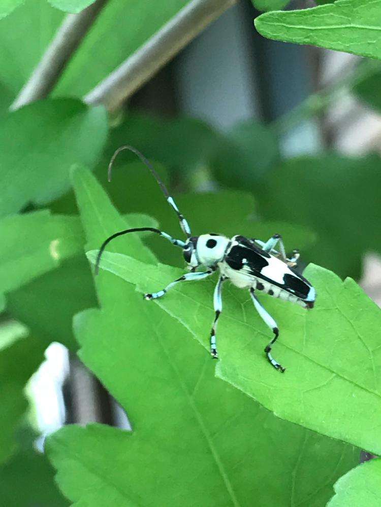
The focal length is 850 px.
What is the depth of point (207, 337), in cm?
7.0
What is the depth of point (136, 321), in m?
0.083
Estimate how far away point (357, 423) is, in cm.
7.1
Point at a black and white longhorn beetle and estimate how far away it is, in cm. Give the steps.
Pixel: (231, 265)
Endpoints: (109, 180), (309, 308)
Size in the image = sqrt((309 - 109)**2 + (308 - 180)**2) = 237 px
True size ~ 2.5 cm
Distance = focal length * true size / size in the image = 850 * 2.5 / 237 = 9.0 cm
